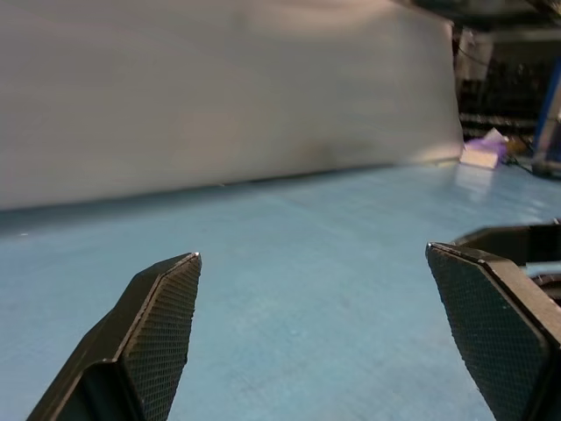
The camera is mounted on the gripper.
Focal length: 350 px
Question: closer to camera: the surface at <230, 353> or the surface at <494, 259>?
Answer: The surface at <494, 259> is nearer the lens.

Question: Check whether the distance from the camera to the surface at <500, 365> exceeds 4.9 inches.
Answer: Nope.

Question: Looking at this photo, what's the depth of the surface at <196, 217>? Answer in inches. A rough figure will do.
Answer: Roughly 18 inches from the viewpoint.

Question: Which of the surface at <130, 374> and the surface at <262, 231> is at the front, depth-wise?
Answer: The surface at <130, 374> sits closer.

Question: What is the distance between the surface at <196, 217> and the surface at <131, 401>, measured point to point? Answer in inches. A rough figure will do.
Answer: Best guess: 16 inches.

